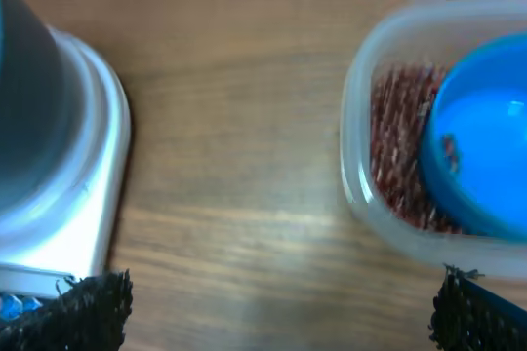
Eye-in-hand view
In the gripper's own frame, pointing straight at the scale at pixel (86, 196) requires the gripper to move down.
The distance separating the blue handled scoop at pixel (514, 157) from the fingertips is 14.2 centimeters.
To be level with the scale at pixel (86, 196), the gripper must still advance 10.0 centimeters.
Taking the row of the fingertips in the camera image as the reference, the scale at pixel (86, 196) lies above it.
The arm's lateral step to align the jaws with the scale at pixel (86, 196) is 12.6 centimeters left.
